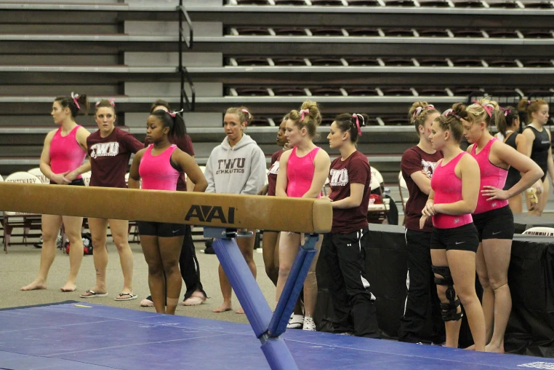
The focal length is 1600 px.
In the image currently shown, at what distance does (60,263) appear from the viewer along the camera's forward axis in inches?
669

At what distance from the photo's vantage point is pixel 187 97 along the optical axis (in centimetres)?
2361

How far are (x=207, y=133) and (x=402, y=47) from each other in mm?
3820

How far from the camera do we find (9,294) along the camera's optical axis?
13470 millimetres

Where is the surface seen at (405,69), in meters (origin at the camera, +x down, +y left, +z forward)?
(-1.86, -2.07, 25.80)

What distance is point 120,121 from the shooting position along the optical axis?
2477 centimetres

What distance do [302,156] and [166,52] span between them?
14.7m

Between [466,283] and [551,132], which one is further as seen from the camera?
[551,132]

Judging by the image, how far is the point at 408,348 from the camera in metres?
8.28

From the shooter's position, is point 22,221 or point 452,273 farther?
point 22,221

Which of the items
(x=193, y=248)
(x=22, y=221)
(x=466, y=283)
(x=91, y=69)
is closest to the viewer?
(x=466, y=283)

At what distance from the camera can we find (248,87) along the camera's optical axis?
2530 cm

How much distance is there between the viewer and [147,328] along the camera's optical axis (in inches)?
373

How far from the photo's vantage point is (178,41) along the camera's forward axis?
24410 mm

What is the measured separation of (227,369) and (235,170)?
14.7ft

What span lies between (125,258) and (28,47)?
1186 cm

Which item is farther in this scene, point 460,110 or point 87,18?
point 87,18

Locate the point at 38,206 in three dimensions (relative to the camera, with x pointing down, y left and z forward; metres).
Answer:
(0.10, 1.12, 7.50)

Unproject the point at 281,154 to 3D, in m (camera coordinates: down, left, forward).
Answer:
(-0.20, -0.03, 10.73)

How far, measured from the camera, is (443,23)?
26.9 meters

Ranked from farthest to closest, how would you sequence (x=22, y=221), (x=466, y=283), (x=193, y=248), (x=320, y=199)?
(x=22, y=221) → (x=193, y=248) → (x=466, y=283) → (x=320, y=199)

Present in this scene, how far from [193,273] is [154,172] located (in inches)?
102

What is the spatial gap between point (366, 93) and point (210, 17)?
285cm
